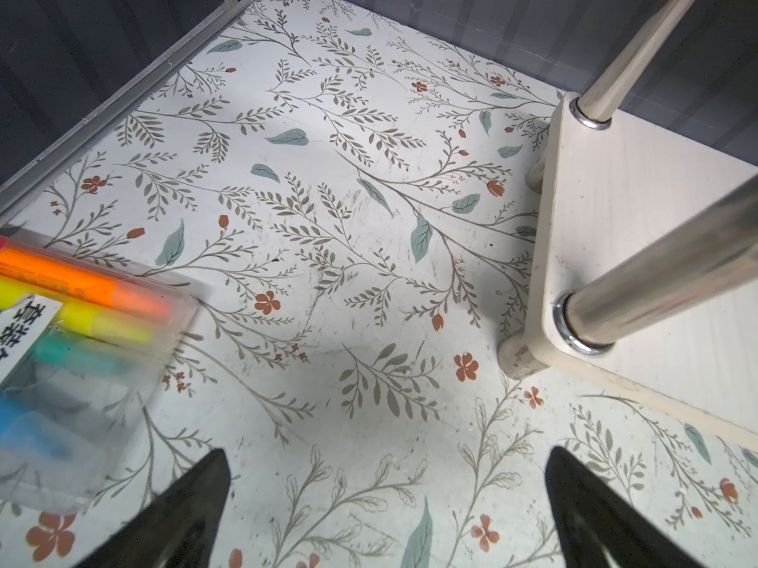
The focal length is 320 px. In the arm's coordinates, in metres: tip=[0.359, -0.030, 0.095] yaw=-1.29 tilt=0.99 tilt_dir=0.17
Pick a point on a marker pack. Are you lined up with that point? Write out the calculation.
Marker pack: pixel (44, 315)
Where the gripper would land, going straight down: (357, 473)
Gap right in the picture ≈ -0.154 m
Gap up in the picture ≈ 0.062 m
Picture right, in the arm's axes = (cos(yaw), sin(yaw)) = (cos(-1.29), sin(-1.29)) = (0.277, -0.961)
Picture up, in the arm's axes = (-sin(yaw), cos(yaw)) = (0.961, 0.277)
Move = gap right × picture right + gap up × picture up = -0.154 × (0.277, -0.961) + 0.062 × (0.961, 0.277) = (0.017, 0.165) m
Target = tip + move = (0.359, -0.030) + (0.017, 0.165) = (0.376, 0.135) m
Distance to move = √(0.017² + 0.165²) = 0.166 m
Lined up (within 0.02 m)? 0.166 ≥ 0.02, so no
